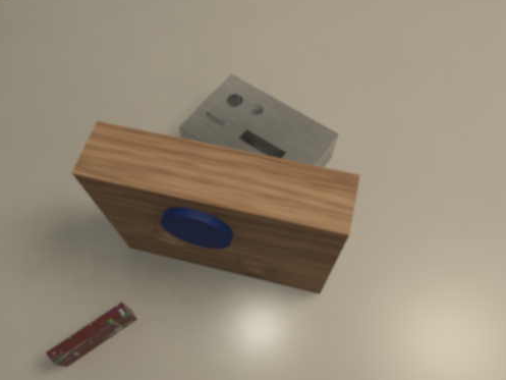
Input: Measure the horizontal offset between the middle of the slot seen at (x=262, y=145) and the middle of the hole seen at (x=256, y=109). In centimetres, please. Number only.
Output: 4.0
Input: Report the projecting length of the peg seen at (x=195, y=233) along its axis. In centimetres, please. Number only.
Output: 0.6
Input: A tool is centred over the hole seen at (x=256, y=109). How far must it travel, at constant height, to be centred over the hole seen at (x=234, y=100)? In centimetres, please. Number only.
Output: 2.3
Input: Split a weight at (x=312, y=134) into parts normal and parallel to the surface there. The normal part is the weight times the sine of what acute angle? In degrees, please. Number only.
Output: 90
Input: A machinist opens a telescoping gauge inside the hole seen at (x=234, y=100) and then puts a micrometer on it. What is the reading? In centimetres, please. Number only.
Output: 1.5
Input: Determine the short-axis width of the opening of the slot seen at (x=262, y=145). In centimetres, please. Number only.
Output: 1.2
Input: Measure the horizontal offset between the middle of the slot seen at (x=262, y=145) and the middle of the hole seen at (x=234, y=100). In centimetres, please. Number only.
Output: 5.6
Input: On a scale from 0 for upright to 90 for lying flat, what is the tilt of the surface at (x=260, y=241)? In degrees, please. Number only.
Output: 0
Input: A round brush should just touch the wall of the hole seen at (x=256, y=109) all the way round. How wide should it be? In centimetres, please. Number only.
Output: 1.3
